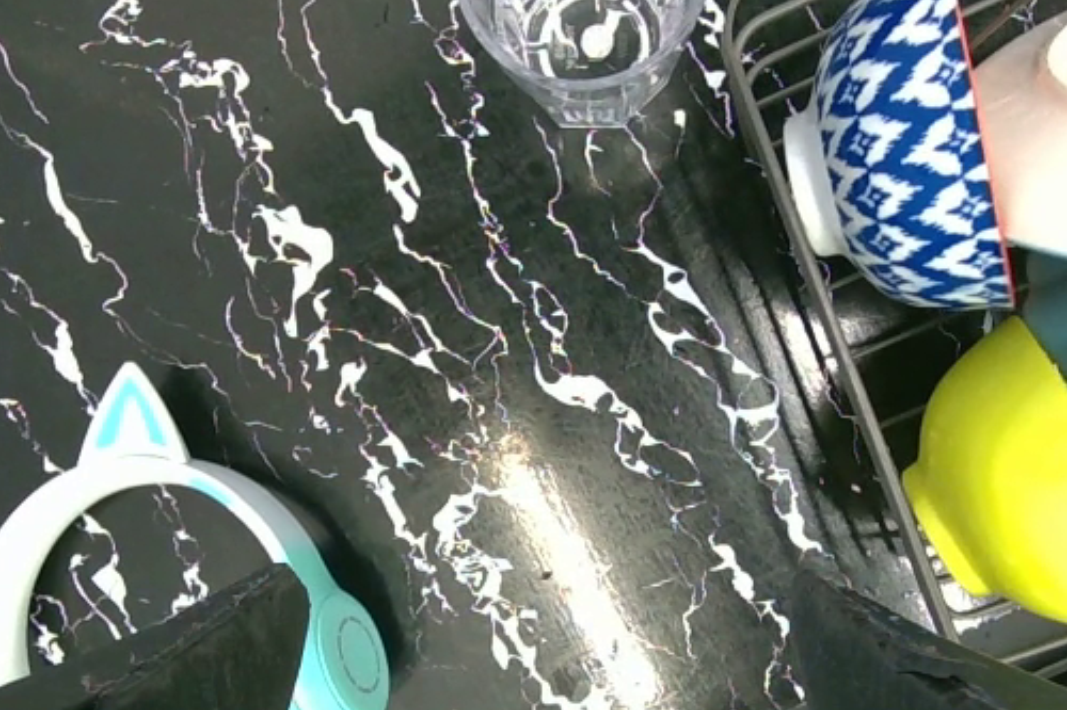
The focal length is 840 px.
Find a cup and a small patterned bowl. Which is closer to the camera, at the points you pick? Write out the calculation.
Cup: at (590, 33), depth ≈ 34.6 cm
Small patterned bowl: at (888, 175), depth ≈ 23.6 cm
Comparison: 23.6 < 34.6
Closer: small patterned bowl
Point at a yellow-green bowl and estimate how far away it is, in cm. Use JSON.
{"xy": [1025, 502], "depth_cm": 24.7}
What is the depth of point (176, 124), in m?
0.366
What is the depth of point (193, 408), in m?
0.385
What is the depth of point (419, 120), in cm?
35.7
